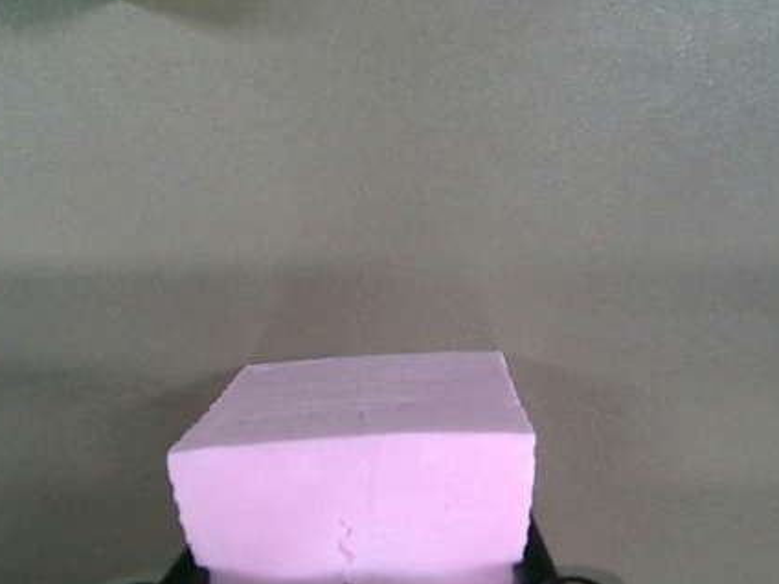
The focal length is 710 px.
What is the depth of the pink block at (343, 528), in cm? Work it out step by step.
True span: about 5.8 cm
Edge pixels: (184, 528), (526, 528)
Apparent span = 526 - 184 = 342 px
Depth = focal length * true span / apparent span = 710 * 5.8 / 342 = 12.0 cm
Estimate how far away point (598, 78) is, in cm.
16.9
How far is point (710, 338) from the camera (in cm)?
17.7
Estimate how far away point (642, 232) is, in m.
0.174
